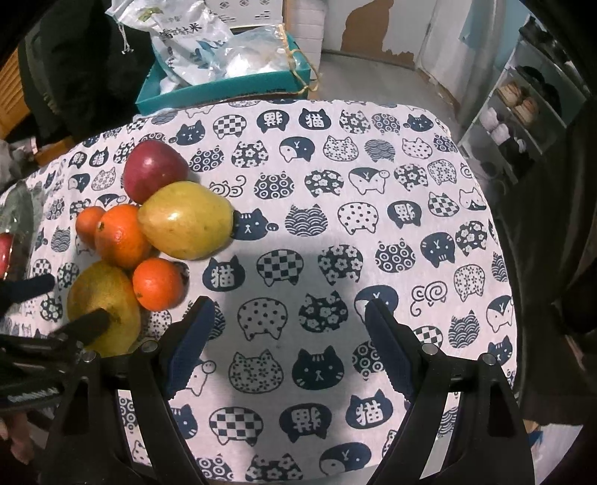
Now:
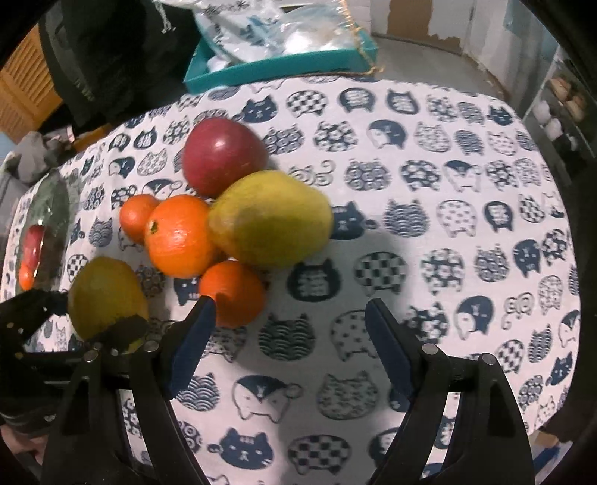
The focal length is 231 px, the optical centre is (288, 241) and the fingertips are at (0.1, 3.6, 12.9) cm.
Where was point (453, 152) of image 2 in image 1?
[361, 160]
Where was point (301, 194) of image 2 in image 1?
[204, 199]
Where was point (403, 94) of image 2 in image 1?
[316, 112]
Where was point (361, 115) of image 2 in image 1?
[275, 133]
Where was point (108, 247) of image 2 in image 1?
[66, 252]
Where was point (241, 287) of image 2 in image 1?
[163, 279]
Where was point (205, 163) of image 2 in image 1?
[138, 179]
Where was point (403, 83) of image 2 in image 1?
[320, 101]
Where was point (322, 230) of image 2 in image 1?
[222, 229]
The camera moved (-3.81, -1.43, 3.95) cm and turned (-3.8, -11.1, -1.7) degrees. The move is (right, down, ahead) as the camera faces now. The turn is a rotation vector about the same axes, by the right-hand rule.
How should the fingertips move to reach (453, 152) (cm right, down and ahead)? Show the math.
Same point in image 1: (361, 160)
Lens distortion: too large to triangulate
Depth ≈ 17.8 cm
Right of the camera ≈ 16.9 cm
Down from the camera ≈ -9.1 cm
Offset = (right, down, depth) - fingertips = (16.9, -9.1, 17.8) - (0.1, 3.6, 12.9) = (16.8, -12.7, 4.9) cm
Between the fingers? no
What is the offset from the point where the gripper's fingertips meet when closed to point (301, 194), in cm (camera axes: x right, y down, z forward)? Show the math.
Same point in image 1: (204, 199)
Lens distortion: too large to triangulate
Depth ≈ 13.5 cm
Right of the camera = (x - centre x) × depth / focal length = (301 - 288) × 13.5 / 231 = 0.8 cm
Down from the camera = (y - centre y) × depth / focal length = (194 - 241) × 13.5 / 231 = -2.7 cm
Offset = (right, down, depth) - fingertips = (0.8, -2.7, 13.5) - (0.1, 3.6, 12.9) = (0.7, -6.3, 0.6) cm
Between the fingers? no
